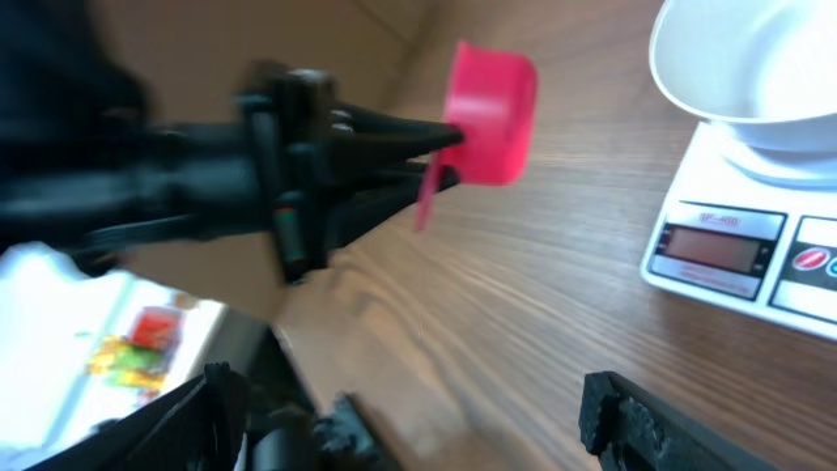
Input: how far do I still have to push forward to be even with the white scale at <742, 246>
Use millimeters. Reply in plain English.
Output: In the pointing direction, the distance still to close between the jaws and the white scale at <742, 246> is 161 millimeters.
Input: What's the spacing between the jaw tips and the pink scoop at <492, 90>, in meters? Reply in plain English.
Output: Straight-line range from the fingertips to the pink scoop at <492, 90>: 0.174 meters.
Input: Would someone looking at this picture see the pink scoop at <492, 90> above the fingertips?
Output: Yes.
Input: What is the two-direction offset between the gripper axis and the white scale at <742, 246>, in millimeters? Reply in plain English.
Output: The sideways and vertical offset from the gripper's axis to the white scale at <742, 246> is 200 millimeters right and 43 millimeters down.
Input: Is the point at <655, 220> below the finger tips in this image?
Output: No.
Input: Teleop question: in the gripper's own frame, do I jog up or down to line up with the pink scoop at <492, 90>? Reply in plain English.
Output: In the gripper's own frame, the vertical direction toward the pink scoop at <492, 90> is up.
